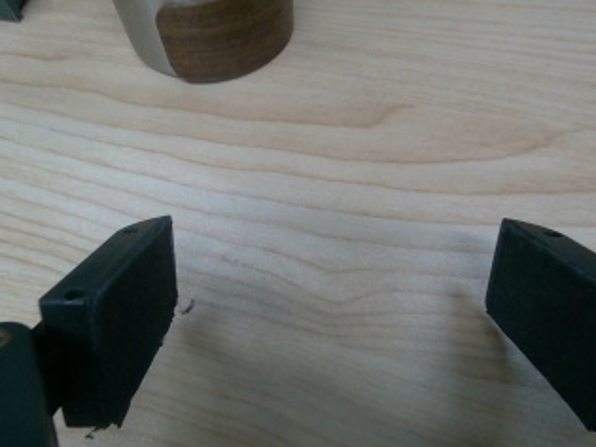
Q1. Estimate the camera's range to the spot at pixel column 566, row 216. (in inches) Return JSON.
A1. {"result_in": 4.6}

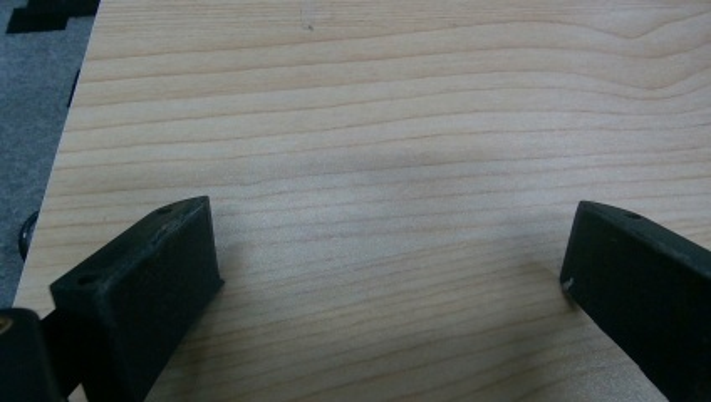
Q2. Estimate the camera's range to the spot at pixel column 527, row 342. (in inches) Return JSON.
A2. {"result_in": 3.7}

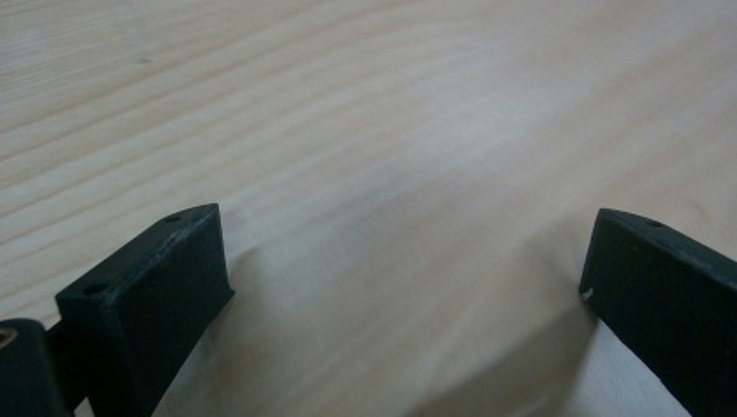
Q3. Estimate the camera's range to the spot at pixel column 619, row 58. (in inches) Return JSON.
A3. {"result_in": 5.4}

